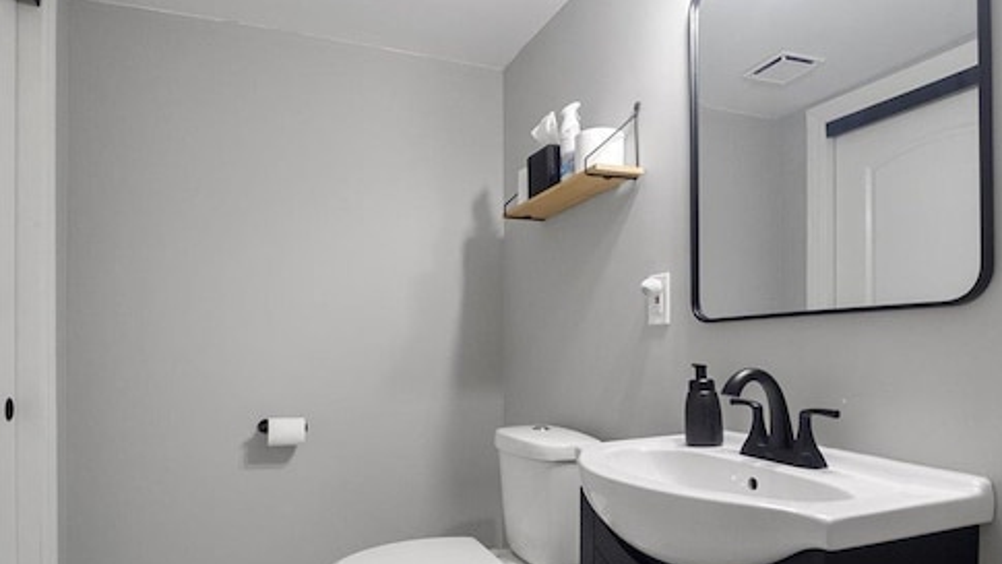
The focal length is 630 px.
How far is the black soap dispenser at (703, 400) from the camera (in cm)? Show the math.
Opposite edges: (704, 364), (703, 447)
Real span ≈ 17.3 cm
Apparent span = √((704 − 703)² + (447 − 364)²) = 83 px
Depth = focal length × real span ÷ apparent span = 630 × 17.3 ÷ 83 = 131.3 cm
